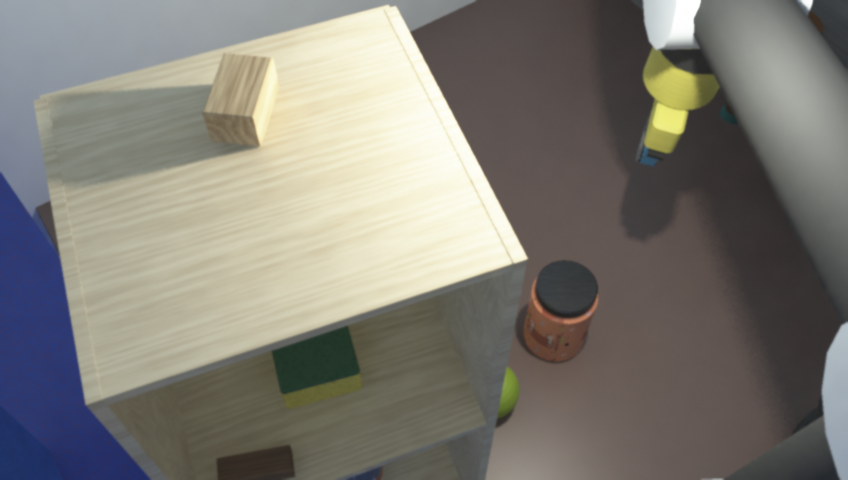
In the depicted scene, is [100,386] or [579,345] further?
[579,345]

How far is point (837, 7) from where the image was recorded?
1060 millimetres

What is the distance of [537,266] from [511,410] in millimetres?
217

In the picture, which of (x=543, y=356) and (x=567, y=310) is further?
(x=543, y=356)

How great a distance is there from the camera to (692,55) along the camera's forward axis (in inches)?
29.86

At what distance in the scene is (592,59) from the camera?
1319 mm

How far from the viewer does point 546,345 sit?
1007mm

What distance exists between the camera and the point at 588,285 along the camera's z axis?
956 millimetres

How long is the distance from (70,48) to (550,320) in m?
0.651

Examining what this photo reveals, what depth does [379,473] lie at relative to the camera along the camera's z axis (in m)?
0.928

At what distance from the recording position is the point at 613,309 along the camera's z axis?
1.081 m

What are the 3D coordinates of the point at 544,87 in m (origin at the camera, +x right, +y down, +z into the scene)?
(0.182, -0.230, 1.288)

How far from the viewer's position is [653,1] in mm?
749

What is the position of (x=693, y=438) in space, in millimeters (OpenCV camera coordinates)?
(313, 230, 989)

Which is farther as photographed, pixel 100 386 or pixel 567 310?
pixel 567 310

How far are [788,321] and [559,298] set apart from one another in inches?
13.14

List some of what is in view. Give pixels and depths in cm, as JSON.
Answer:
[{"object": "block", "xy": [241, 99], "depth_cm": 53.2}]

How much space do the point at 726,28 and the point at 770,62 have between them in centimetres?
6.7
